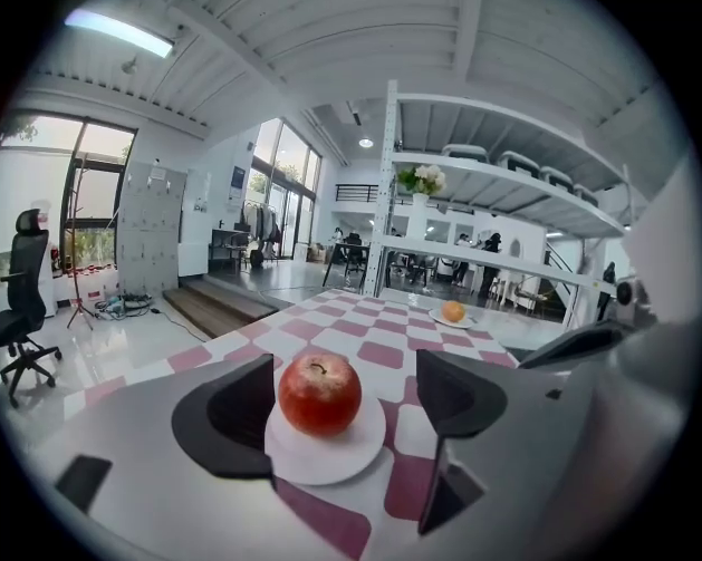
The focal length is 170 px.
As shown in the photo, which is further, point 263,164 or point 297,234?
point 297,234

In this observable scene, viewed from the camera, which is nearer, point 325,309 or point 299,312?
point 299,312

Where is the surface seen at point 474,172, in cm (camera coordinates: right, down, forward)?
(60.6, -52.3, 62.6)

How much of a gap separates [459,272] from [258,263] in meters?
5.778

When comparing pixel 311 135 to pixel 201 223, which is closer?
pixel 201 223

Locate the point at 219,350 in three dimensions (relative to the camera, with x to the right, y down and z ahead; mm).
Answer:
(-215, 117, 223)

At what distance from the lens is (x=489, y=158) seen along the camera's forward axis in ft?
2.329

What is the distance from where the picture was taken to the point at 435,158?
2.120 feet

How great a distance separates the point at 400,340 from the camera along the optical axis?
0.364 meters

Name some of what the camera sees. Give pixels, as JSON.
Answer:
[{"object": "white plate", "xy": [328, 460]}]

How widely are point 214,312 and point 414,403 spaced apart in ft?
6.715

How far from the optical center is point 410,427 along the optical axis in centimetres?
15.4

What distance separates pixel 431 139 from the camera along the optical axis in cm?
98.7

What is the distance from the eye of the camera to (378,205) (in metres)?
0.760

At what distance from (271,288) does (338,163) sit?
634.3 cm

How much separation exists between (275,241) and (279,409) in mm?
4412

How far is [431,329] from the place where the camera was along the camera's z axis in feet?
1.443

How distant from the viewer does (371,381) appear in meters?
0.230
